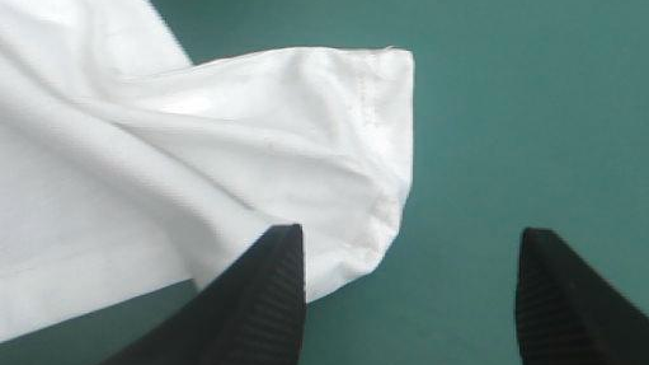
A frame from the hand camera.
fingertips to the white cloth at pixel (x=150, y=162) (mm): 134
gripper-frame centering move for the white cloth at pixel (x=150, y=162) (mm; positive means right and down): -91, 23
